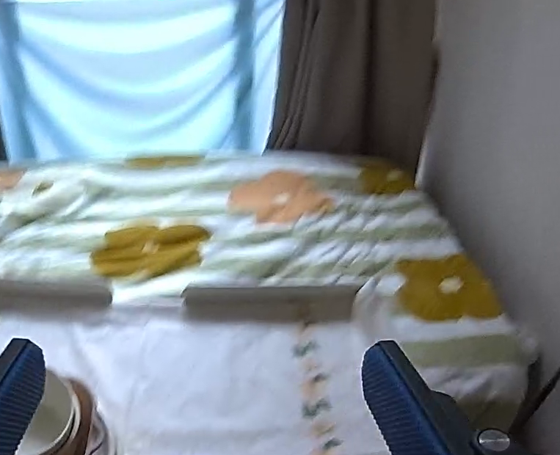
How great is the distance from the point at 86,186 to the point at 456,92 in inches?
47.53

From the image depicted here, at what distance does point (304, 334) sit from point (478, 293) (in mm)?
563

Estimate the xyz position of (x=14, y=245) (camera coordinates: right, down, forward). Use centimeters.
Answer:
(-68.4, 4.8, 102.2)

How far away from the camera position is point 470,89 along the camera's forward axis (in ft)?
4.132

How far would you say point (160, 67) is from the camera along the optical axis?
161.1 centimetres

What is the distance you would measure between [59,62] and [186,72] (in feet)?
1.680

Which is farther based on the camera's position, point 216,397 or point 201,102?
point 201,102

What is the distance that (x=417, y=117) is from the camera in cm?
157.1

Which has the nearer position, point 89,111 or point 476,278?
point 476,278

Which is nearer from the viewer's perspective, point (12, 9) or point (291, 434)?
point (291, 434)

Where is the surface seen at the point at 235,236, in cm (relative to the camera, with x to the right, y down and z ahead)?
(-11.1, 2.3, 113.2)

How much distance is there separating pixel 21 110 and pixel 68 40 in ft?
1.184

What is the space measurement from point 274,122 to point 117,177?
61.3 centimetres

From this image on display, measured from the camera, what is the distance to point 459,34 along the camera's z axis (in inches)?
50.56

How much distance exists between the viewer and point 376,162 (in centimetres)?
156.3

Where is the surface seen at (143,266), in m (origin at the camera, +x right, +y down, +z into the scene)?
(-0.309, 0.090, 0.991)

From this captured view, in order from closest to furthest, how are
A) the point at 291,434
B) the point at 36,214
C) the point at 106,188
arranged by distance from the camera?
1. the point at 291,434
2. the point at 36,214
3. the point at 106,188

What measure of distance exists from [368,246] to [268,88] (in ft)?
2.813

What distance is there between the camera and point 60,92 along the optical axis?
1579 mm

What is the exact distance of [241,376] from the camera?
531mm

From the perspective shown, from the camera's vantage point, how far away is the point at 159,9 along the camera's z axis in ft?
4.946

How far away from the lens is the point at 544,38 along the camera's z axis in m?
0.879

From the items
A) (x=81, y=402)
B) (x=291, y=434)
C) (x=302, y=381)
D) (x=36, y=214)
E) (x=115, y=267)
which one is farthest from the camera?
(x=36, y=214)
